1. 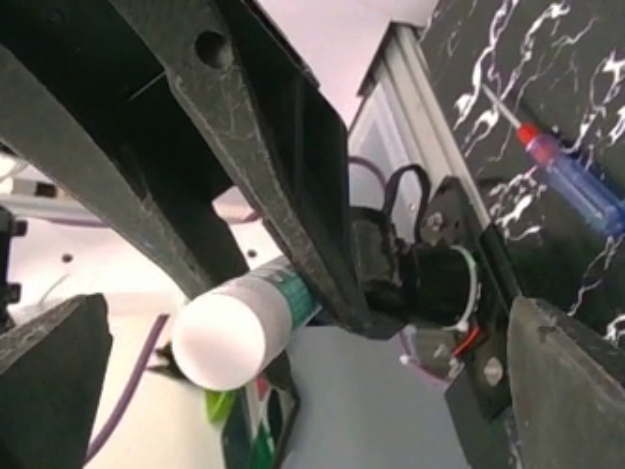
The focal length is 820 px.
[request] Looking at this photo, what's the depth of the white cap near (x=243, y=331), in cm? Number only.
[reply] 18.5
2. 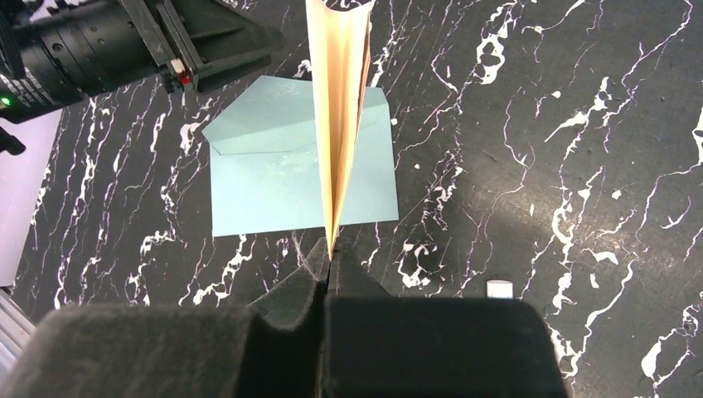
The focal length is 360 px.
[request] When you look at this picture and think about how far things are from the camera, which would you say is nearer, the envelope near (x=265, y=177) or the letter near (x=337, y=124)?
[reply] letter
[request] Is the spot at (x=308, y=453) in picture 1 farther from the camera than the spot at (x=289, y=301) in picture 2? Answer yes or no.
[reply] Yes
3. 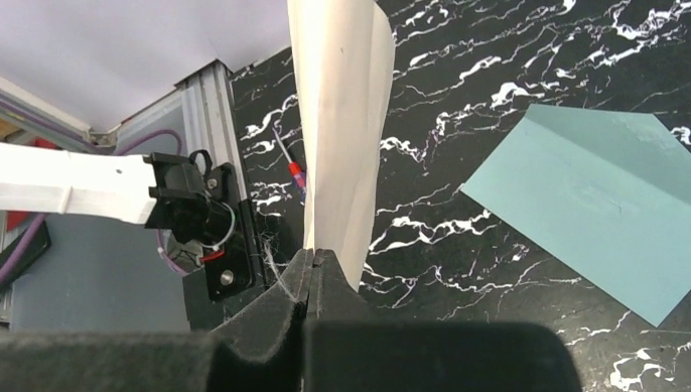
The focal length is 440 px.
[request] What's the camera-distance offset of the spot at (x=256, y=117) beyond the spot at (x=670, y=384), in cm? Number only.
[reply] 30.7
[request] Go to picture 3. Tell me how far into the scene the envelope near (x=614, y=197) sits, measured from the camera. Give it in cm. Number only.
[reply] 42.8
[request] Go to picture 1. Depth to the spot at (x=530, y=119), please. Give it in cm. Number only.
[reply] 58.3
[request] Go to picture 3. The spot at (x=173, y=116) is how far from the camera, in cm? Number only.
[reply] 75.2
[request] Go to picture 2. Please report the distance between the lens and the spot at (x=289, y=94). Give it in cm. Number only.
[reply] 35.9
